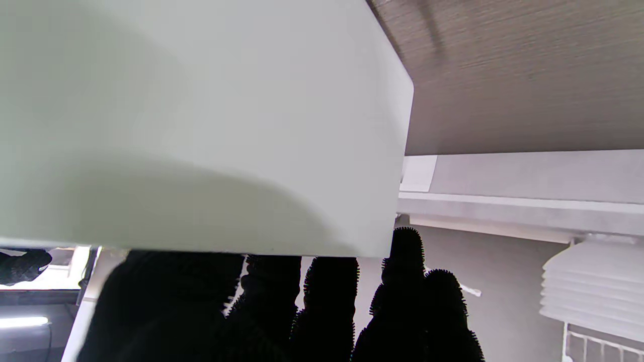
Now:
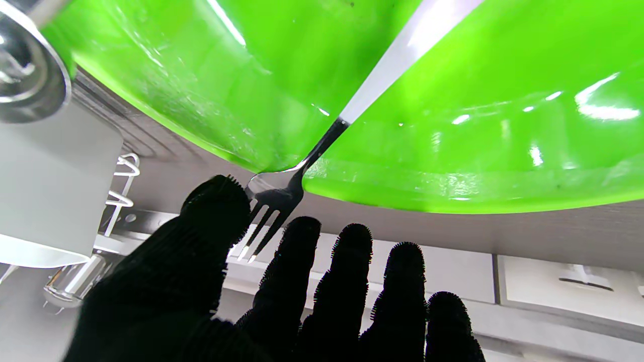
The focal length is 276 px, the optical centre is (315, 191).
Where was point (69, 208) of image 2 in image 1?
[391, 107]
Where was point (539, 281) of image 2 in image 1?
out of view
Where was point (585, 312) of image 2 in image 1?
out of view
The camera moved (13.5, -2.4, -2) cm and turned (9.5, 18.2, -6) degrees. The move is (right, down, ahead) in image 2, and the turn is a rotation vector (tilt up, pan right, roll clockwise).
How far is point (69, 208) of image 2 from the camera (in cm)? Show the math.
Same point in image 1: (391, 107)
Lens distortion: small
Corrected for the turn = (391, 107) rotated by (-9.5, -18.2, 6) degrees = (306, 161)
Shift in x = 306 - 69 = 237 px
Pixels from centre = 306 - 315 = -9 px
Depth = (focal length · move right - pixels from centre · move ahead) / shift = (276 · 13.5 - (-9) · (-2)) / 237 = (3726 - 18) / 237 = 3708 / 237 = 15.6 cm
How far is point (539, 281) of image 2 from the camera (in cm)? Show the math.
Same point in image 1: out of view, so can't triangulate
Estimated depth ≈ 28.4 cm
